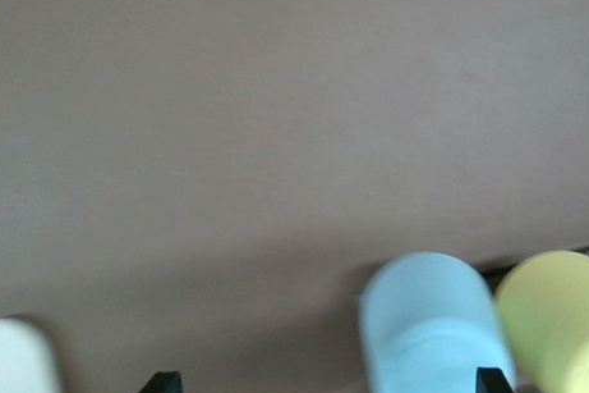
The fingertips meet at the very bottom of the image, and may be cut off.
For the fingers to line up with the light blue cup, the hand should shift 40 mm right.
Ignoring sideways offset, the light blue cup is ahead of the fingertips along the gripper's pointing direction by 50 mm.
